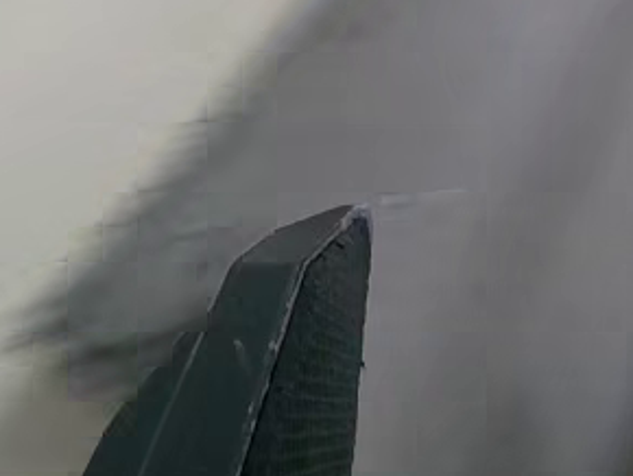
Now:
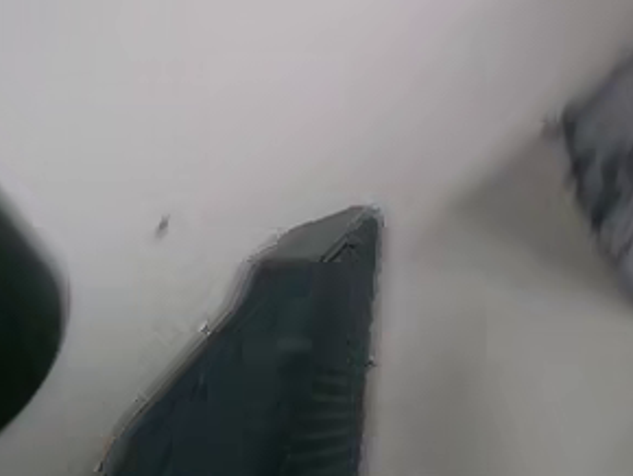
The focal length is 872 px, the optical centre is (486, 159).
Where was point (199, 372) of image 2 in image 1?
on the gripper
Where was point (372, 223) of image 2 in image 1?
on the gripper
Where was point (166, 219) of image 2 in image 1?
out of view
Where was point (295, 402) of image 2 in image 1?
on the gripper
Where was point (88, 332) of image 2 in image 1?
out of view
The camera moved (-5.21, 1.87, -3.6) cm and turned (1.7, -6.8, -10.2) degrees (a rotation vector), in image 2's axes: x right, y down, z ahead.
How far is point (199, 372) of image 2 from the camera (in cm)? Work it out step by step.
Match in image 1: it moves with the camera, so can't triangulate
Depth ~ 6.8 cm
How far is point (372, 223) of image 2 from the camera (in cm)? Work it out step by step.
Match in image 1: it moves with the camera, so can't triangulate
Depth ~ 10.5 cm
